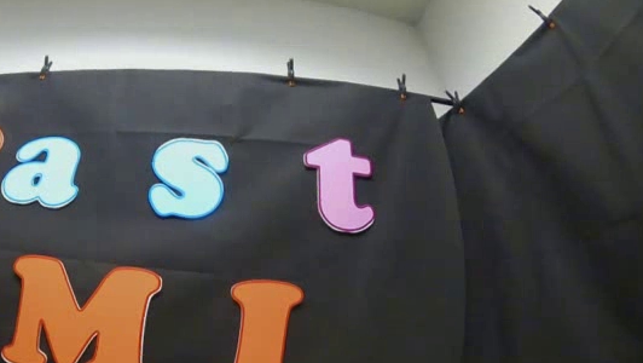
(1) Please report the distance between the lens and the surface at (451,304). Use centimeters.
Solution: 87.9 cm
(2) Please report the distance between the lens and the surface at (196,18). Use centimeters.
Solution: 209.3 cm
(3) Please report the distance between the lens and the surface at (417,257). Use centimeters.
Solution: 91.4 cm
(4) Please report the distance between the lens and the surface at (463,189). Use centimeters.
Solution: 102.4 cm
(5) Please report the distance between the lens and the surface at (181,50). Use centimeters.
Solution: 194.6 cm
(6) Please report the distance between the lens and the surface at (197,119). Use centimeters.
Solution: 94.2 cm
